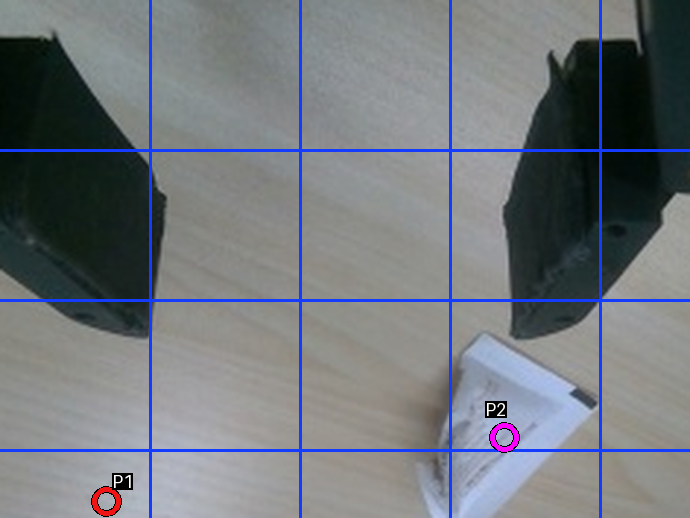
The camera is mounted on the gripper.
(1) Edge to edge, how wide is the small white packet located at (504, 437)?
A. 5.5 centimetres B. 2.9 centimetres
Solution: A
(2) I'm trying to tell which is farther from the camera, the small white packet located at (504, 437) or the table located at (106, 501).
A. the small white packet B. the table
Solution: B
